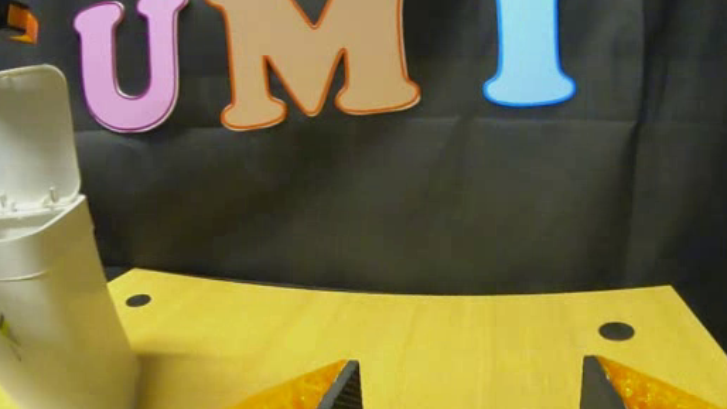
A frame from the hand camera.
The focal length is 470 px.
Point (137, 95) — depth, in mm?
830mm
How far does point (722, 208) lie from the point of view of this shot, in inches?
26in
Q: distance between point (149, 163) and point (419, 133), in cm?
55cm
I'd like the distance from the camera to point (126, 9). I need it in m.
0.78m
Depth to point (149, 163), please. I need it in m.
0.88m
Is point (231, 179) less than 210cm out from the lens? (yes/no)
yes
